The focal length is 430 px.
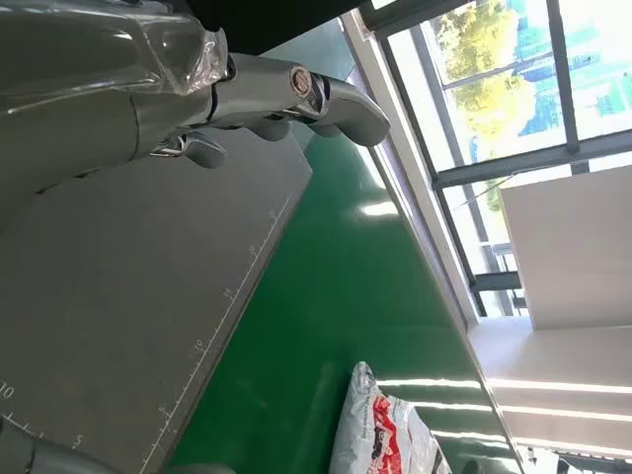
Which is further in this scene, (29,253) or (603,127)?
(603,127)

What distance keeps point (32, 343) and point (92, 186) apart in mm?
90

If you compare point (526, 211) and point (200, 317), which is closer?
point (200, 317)

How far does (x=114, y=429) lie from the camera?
21.4 cm

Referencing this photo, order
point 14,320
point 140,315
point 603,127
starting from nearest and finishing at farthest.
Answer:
point 14,320, point 140,315, point 603,127

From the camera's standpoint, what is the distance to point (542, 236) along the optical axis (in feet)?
7.95

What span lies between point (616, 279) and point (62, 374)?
8.998ft

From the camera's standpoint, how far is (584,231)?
2.32 metres

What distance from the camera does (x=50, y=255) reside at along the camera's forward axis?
0.651ft

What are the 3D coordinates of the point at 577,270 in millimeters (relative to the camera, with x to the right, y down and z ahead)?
(1393, 178, 2419)

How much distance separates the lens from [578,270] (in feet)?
7.94

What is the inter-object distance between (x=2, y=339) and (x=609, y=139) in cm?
266.3

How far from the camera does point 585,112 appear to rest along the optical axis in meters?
2.30

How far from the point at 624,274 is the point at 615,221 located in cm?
30.0

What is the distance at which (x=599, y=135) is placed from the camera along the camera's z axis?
2306 mm

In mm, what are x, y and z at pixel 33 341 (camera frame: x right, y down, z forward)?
(-130, 48, 183)

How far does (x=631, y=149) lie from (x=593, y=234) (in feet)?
1.44

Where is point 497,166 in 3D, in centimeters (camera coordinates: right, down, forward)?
(109.0, -42.8, 270.3)

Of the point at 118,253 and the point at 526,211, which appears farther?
the point at 526,211

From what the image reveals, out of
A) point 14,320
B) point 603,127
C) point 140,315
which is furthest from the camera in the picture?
point 603,127

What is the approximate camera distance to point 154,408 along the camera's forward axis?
24.1 centimetres

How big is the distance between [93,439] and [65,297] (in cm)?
7.2

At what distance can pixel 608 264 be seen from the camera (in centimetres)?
233.8
